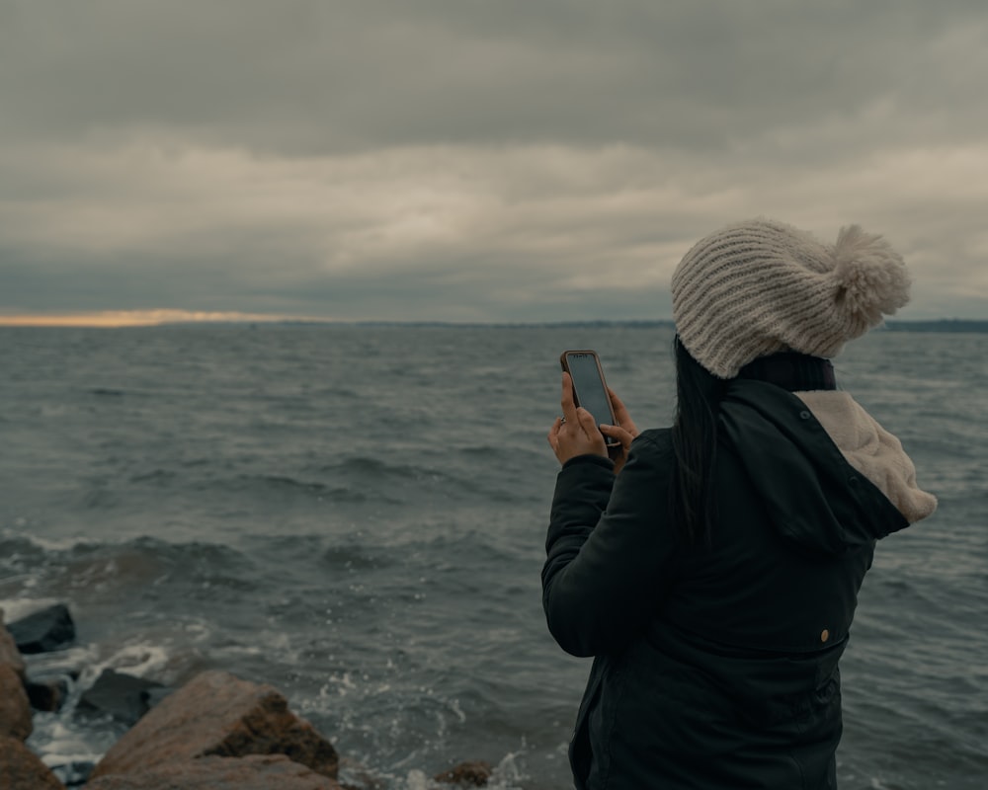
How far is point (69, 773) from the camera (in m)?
5.90
